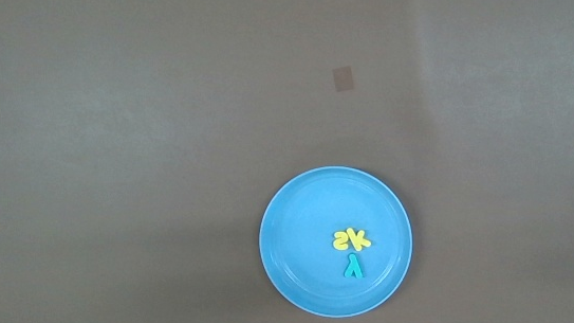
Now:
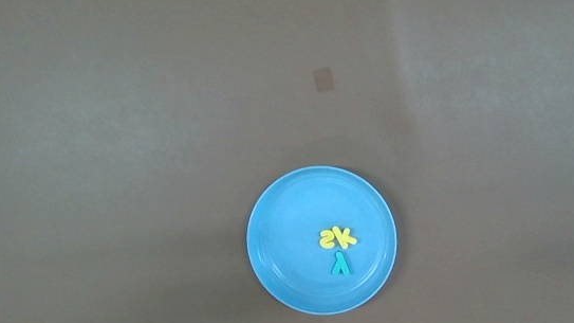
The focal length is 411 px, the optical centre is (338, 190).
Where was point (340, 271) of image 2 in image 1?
[353, 274]
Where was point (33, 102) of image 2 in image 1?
[46, 90]
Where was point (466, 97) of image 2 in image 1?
[487, 102]
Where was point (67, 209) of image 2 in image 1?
[76, 200]
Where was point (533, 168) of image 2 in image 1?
[552, 177]
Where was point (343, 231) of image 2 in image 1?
[357, 233]
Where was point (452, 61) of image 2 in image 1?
[475, 65]
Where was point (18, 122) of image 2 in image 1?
[30, 110]
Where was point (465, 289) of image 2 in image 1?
[478, 296]
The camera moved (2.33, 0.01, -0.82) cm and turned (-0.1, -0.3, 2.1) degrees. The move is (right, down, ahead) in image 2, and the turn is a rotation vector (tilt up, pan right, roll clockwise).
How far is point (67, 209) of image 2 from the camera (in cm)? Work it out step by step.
Same point in image 1: (76, 200)
Lens distortion: small
Without the rotation = (76, 200) rotated by (0.1, 0.3, -2.1) degrees = (80, 209)
Shift in x = 80 − 67 = 13 px
Pixels from centre = 80 − 338 = -258 px
Depth = (focal length × move right − pixels from centre × move ahead) / shift = (411 × 2.33 − (-258) × (-0.82)) / 13 = (957.63 − 211.56) / 13 = 746.07 / 13 = 57.4 cm
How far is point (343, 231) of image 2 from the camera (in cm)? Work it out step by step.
Same point in image 1: (357, 233)
Lens distortion: small
Without the rotation = (357, 233) rotated by (0.1, 0.3, -2.1) degrees = (361, 232)
Shift in x = 361 − 343 = 18 px
Pixels from centre = 361 − 338 = 23 px
Depth = (focal length × move right − pixels from centre × move ahead) / shift = (411 × 2.33 − 23 × (-0.82)) / 18 = (957.63 − (-18.86)) / 18 = 976.49 / 18 = 54.2 cm
